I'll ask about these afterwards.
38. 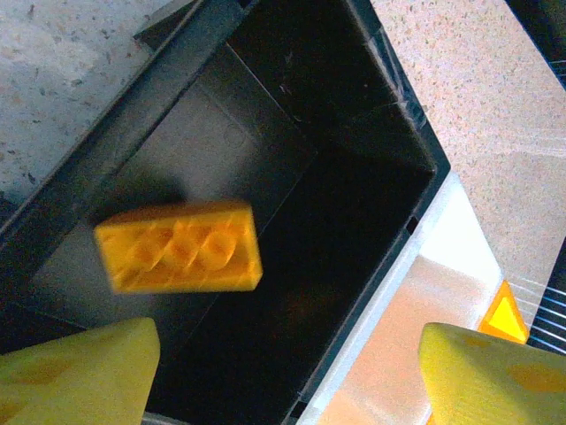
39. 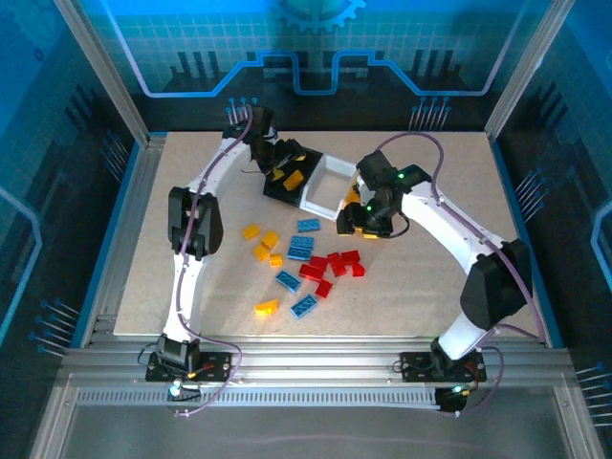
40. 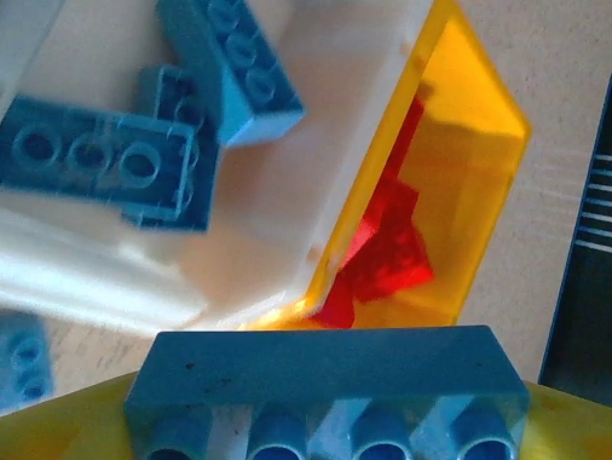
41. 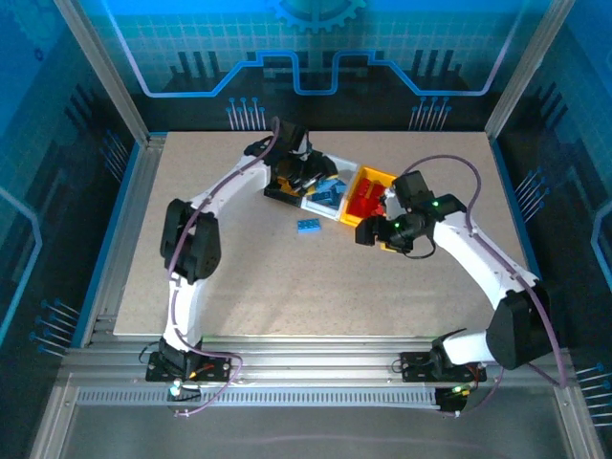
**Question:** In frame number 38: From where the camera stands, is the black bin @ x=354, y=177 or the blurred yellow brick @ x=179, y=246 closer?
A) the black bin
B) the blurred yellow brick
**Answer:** B

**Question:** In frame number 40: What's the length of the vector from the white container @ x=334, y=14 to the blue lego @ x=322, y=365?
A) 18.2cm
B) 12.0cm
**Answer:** A

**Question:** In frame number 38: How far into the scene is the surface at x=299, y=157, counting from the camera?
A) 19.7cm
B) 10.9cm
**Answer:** A

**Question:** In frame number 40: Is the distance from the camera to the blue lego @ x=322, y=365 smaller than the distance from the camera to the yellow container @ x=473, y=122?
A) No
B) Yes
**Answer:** B

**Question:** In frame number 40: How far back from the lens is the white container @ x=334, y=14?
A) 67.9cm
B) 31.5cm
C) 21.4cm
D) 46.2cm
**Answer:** C

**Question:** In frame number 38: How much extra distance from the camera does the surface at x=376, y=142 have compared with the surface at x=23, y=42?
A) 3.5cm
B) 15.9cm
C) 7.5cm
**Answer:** A

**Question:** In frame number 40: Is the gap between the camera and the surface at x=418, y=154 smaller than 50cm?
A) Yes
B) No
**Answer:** A

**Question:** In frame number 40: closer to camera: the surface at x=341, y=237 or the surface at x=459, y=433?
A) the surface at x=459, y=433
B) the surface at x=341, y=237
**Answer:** A

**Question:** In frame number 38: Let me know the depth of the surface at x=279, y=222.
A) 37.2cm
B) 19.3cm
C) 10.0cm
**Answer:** B

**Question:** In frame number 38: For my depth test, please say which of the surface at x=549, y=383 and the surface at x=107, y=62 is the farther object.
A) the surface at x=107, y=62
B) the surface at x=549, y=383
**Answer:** A

